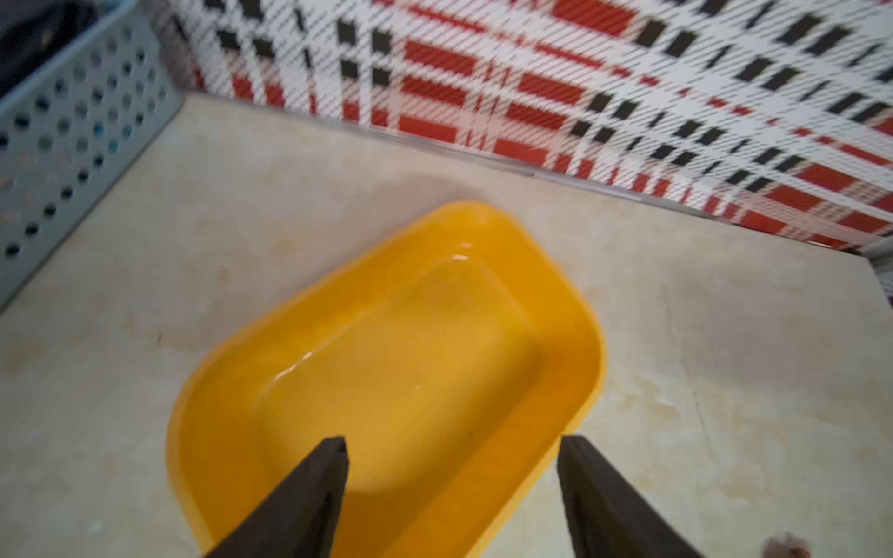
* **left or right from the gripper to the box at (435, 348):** left
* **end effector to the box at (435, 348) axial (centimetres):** 14
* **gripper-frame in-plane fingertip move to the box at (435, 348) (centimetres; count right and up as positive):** -1, -8
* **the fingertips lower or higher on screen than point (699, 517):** higher
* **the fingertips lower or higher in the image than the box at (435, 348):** lower
